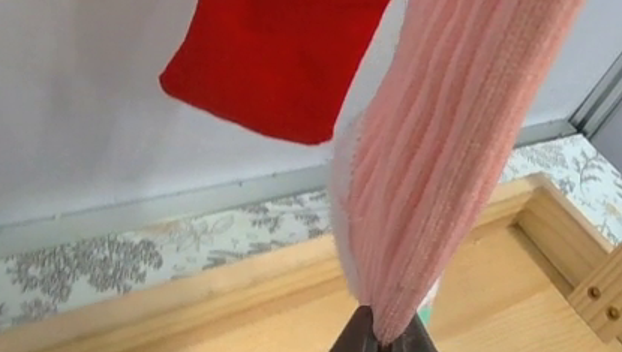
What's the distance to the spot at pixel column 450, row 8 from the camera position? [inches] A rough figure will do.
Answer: Around 4 inches.
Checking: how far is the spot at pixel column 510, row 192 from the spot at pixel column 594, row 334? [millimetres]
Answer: ~130 millimetres
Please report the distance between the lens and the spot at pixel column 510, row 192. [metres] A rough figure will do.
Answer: Close to 0.50 metres.
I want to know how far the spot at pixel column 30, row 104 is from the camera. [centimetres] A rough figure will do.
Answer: Its depth is about 35 centimetres.
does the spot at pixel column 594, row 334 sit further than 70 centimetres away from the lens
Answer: No.
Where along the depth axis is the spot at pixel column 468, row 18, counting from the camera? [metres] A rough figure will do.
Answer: 0.09 metres or so.
